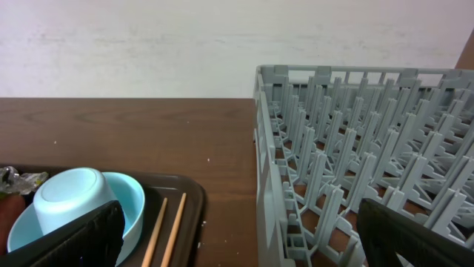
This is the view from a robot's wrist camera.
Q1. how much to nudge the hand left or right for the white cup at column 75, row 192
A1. 14.2 centimeters to the left.

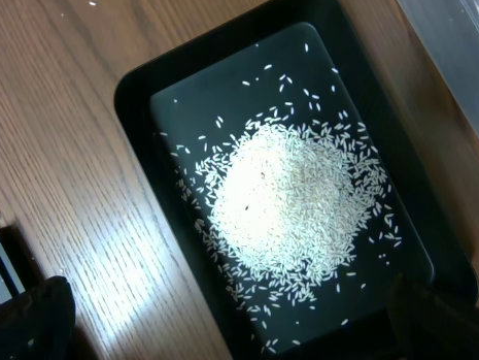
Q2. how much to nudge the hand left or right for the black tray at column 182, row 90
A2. 3.9 centimeters to the left.

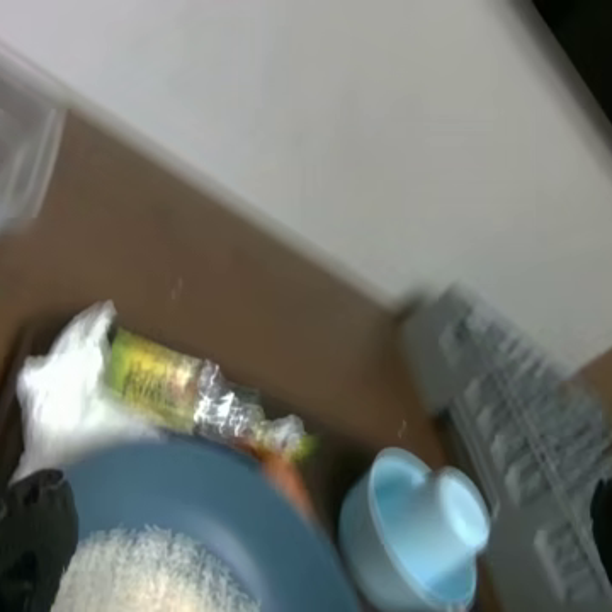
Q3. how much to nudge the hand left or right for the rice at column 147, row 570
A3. 9.6 centimeters to the left.

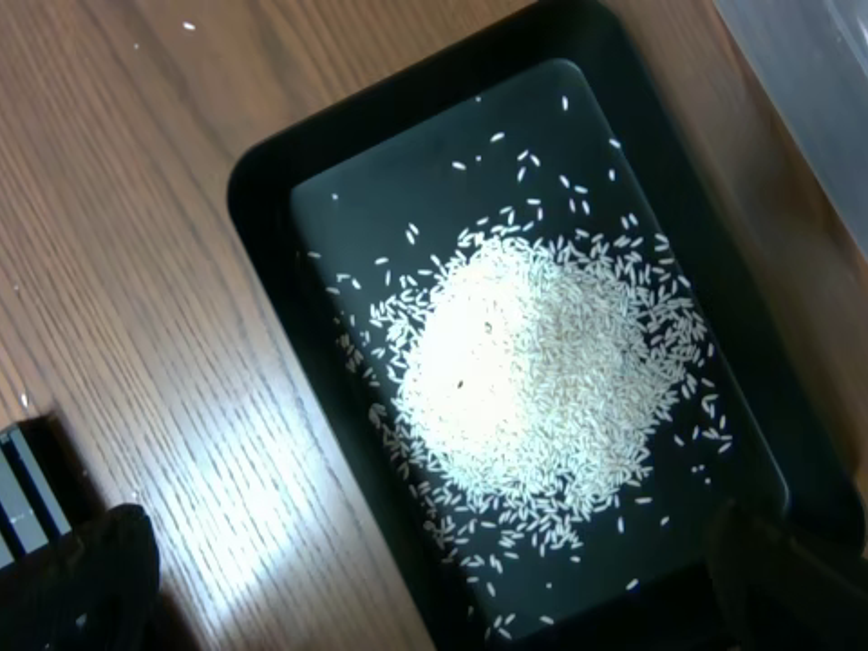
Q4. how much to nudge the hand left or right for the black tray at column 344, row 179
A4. 4.1 centimeters to the left.

